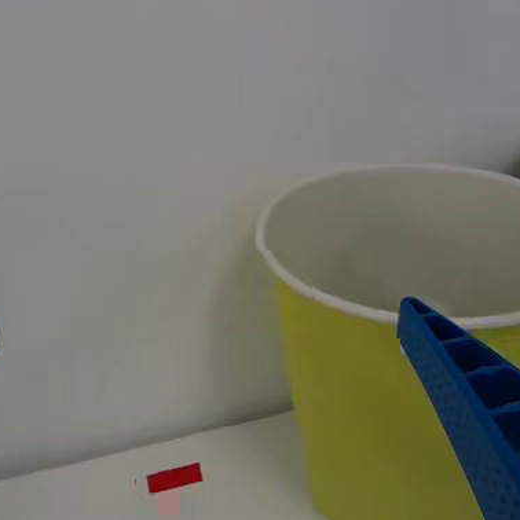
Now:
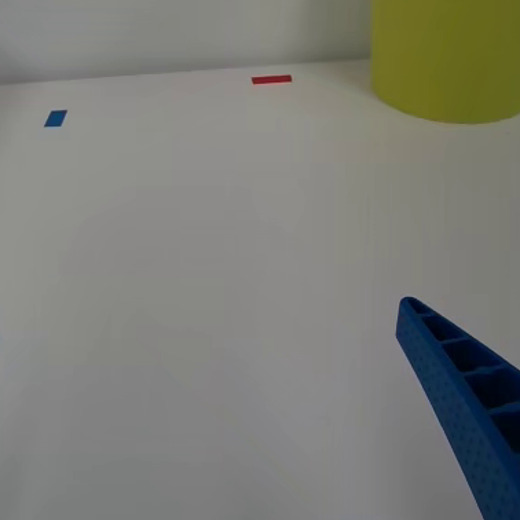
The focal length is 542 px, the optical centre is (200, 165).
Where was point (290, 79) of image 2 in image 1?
[198, 473]
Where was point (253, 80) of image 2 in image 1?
[150, 483]
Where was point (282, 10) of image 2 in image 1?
[177, 373]
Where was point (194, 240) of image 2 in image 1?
out of view
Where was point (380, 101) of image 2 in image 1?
[324, 519]
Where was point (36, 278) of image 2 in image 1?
out of view
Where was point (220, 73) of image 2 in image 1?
[105, 465]
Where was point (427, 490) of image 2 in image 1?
out of view
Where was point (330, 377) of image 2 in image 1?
out of view
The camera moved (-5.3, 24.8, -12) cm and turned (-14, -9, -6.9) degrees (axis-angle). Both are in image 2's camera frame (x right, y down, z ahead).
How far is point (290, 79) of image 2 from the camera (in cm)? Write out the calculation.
Same point in image 1: (198, 473)
Lens distortion: small
Corrected for the turn = (198, 473) rotated by (14, 9, 6.9) degrees = (254, 321)
Shift in y = 321 − 79 = 242 px
Pixels from centre = 321 − 165 = 156 px
Depth = (focal length × move down − pixels from centre × move ahead) ÷ shift = (542 × 24.8 − 156 × (-12)) ÷ 242 = (13441.6 − (-1872)) ÷ 242 = 15313.6 ÷ 242 = 63.3 cm
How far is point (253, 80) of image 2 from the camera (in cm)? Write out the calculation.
Same point in image 1: (150, 483)
Lens distortion: small
Corrected for the turn = (150, 483) rotated by (14, 9, 6.9) degrees = (210, 321)
Shift in y = 321 − 80 = 241 px
Pixels from centre = 321 − 165 = 156 px
Depth = (focal length × move down − pixels from centre × move ahead) ÷ shift = (542 × 24.8 − 156 × (-12)) ÷ 241 = (13441.6 − (-1872)) ÷ 241 = 15313.6 ÷ 241 = 63.5 cm
